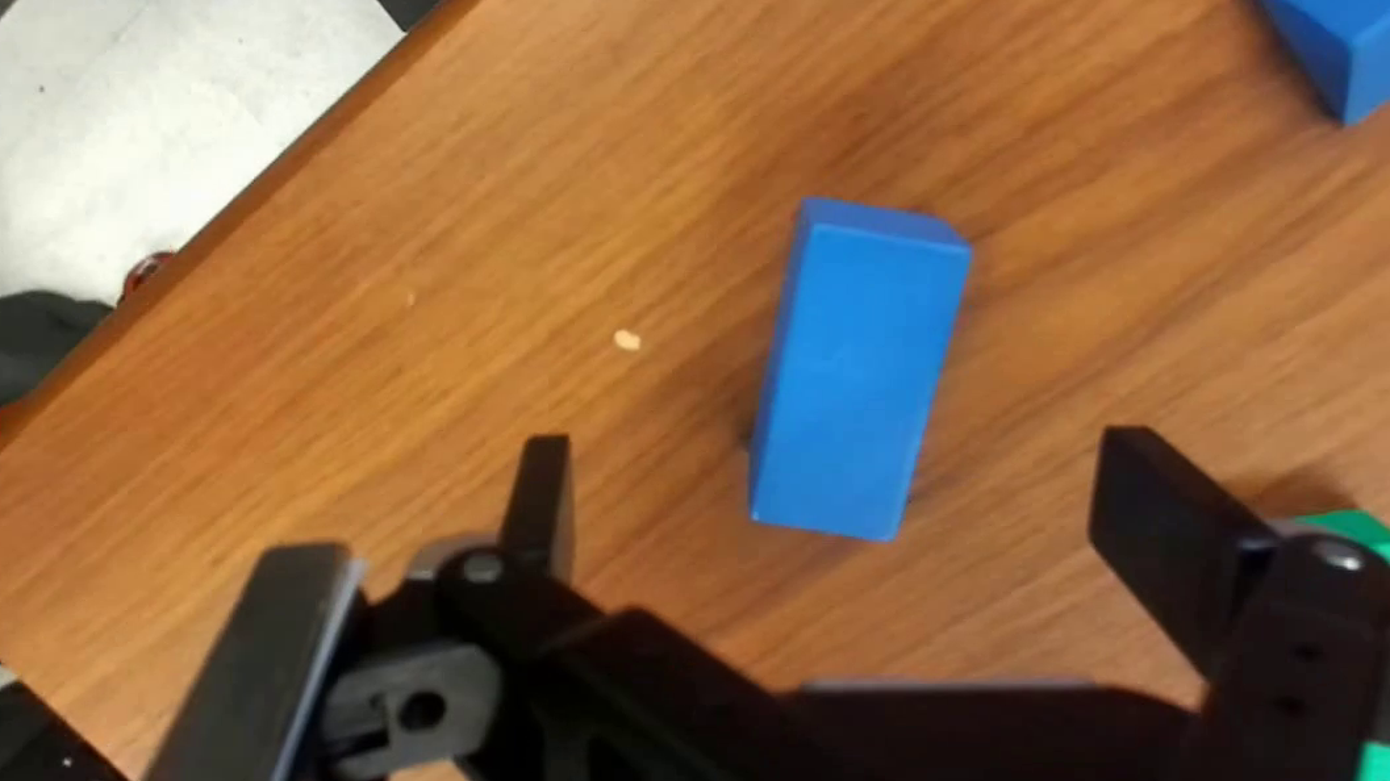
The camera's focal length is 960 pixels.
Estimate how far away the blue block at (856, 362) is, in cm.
18.7
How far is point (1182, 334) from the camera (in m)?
0.20
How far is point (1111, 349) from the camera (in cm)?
19.7
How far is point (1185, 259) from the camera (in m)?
0.19
